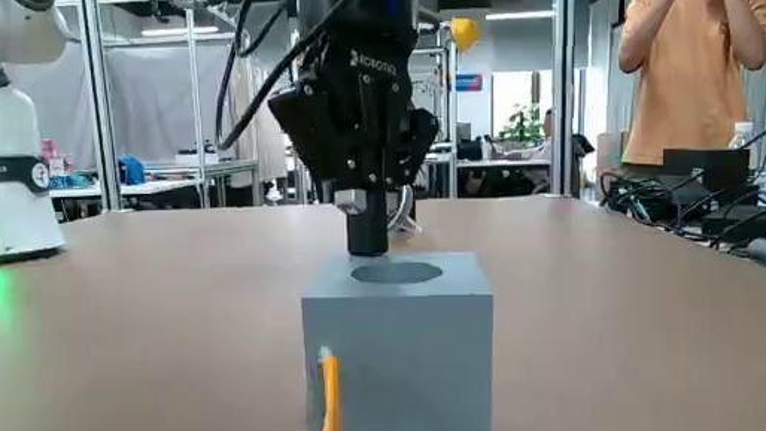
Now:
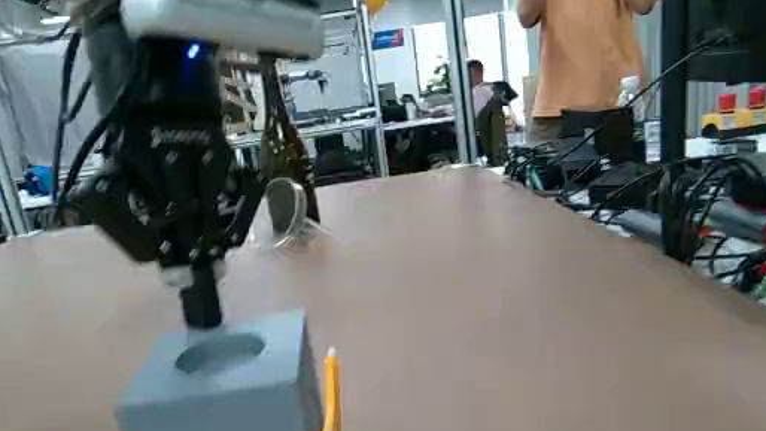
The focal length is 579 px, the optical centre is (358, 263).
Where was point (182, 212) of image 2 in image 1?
[366, 137]
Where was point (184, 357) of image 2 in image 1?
[357, 271]
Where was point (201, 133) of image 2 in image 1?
[390, 66]
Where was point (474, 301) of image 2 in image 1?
[601, 299]
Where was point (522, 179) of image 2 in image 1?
[623, 210]
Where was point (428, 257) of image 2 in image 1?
[539, 261]
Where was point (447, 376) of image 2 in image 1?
[591, 354]
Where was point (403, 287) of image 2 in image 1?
[519, 281]
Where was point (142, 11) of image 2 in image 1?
out of view
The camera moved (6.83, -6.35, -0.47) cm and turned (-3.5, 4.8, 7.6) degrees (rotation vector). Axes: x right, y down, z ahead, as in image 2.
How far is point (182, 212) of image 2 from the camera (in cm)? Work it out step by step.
Match in image 1: (366, 137)
Lens distortion: small
Without the rotation = (366, 137) rotated by (3.5, -4.8, -7.6) degrees = (298, 102)
Shift in x = 298 - 182 = 116 px
Pixels from centre = 298 - 358 = -60 px
Depth = (focal length * move right - pixels from centre * move ahead) / shift = (579 * 6.83 - (-60) * (-0.47)) / 116 = (3954.57 - 28.2) / 116 = 3926.37 / 116 = 33.8 cm
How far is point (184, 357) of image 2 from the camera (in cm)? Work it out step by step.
Match in image 1: (357, 271)
Lens distortion: small
Without the rotation = (357, 271) rotated by (3.5, -4.8, -7.6) degrees = (307, 239)
Shift in x = 307 - 184 = 123 px
Pixels from centre = 307 - 358 = -51 px
Depth = (focal length * move right - pixels from centre * move ahead) / shift = (579 * 6.83 - (-51) * (-0.47)) / 123 = (3954.57 - 23.97) / 123 = 3930.6 / 123 = 32.0 cm
